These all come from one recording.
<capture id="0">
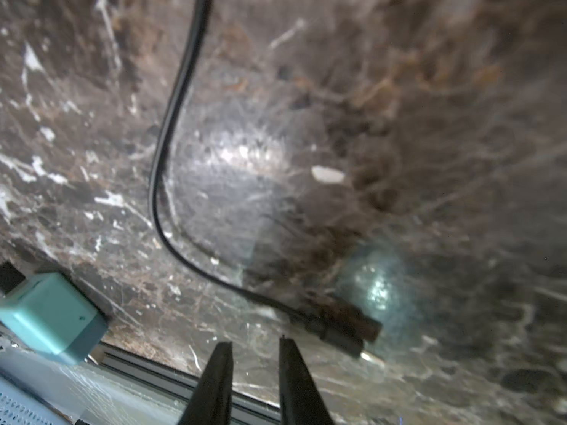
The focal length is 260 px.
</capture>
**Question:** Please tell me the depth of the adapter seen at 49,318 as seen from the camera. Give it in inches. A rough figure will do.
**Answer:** 5 inches

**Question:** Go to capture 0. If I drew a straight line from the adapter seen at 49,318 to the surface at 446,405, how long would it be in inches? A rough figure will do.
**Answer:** 7 inches

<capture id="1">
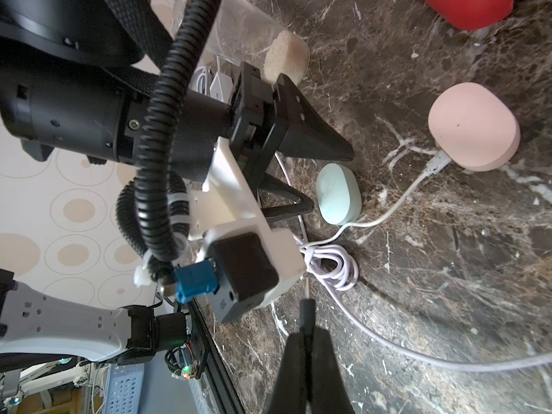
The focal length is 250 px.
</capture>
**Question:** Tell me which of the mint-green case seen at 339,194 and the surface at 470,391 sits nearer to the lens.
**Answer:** The surface at 470,391

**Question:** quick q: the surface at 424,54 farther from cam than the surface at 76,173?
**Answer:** No

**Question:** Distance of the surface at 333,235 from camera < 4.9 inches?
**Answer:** No

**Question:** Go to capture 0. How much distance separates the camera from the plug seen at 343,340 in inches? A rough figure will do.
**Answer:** 3 inches

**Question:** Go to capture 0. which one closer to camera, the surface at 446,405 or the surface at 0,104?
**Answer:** The surface at 0,104

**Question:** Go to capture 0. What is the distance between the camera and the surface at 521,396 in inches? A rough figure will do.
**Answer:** 3 inches

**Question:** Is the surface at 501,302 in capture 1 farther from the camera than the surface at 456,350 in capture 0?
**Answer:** Yes

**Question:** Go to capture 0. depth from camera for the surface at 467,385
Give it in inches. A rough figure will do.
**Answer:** 4 inches

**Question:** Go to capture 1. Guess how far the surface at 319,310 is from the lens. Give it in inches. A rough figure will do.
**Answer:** 11 inches

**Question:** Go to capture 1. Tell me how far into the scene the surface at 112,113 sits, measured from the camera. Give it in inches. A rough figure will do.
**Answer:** 6 inches

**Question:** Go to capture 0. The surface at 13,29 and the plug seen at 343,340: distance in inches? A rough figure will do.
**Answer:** 5 inches

